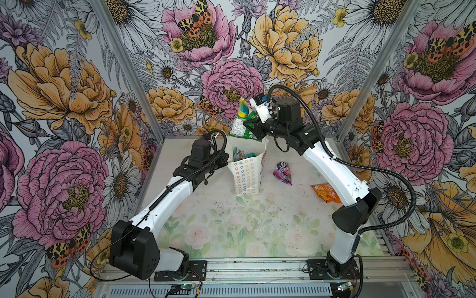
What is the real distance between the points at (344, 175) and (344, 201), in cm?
7.0
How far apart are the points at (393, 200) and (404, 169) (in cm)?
14.9
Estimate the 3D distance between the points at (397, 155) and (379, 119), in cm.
20.9
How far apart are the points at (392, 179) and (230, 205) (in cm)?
76.1
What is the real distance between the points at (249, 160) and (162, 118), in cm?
68.3
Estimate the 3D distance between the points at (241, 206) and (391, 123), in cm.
79.8
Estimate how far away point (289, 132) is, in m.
0.55
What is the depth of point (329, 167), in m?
0.50
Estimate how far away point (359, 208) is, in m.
0.45
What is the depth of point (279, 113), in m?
0.57
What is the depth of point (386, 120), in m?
0.88
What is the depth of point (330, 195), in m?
0.92
